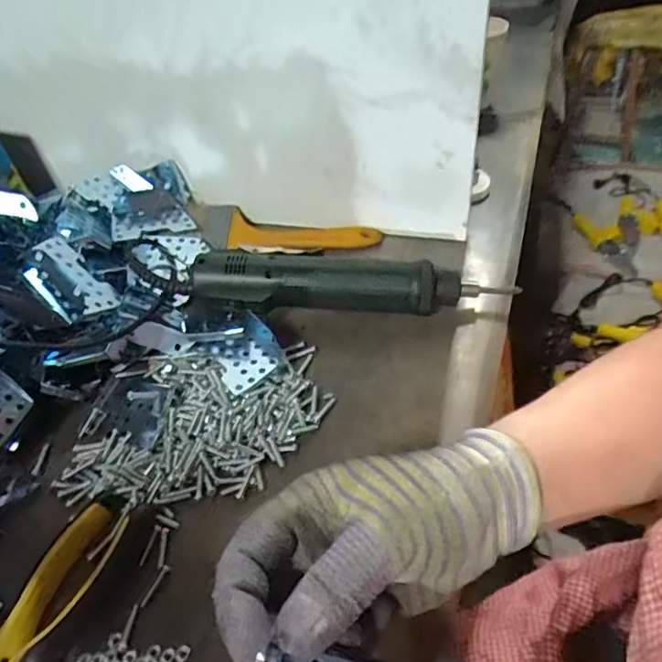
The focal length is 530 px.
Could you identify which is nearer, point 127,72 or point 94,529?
point 94,529

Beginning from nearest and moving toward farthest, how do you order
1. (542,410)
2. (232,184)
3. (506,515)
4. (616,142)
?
(506,515)
(542,410)
(232,184)
(616,142)

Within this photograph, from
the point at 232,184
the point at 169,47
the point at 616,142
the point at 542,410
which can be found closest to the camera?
the point at 542,410

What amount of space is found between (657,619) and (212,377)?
28.4 cm

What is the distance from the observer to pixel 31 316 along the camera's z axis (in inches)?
14.27

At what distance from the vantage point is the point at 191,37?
1.309 feet

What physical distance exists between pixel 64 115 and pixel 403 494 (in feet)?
1.507

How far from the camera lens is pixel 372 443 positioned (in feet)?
1.119

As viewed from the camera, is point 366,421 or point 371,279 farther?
point 371,279

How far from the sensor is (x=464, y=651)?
14.77 inches

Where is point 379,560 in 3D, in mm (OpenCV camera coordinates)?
(18, 87, 203)

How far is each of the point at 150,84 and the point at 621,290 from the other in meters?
1.335

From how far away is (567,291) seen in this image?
138.4 centimetres

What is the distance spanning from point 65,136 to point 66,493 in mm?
339

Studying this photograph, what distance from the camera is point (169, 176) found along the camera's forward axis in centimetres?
49.4

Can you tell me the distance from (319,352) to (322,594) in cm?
21.9

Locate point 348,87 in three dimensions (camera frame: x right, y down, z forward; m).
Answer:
(0.013, -0.182, 0.395)

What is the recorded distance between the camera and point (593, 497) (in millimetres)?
275

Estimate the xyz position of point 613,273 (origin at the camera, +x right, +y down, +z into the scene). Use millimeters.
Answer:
(766, -155, 1440)

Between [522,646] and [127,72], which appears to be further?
[127,72]

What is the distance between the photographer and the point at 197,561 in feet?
0.982

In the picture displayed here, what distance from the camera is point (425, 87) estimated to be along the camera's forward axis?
1.266 feet

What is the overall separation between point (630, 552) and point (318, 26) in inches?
17.09
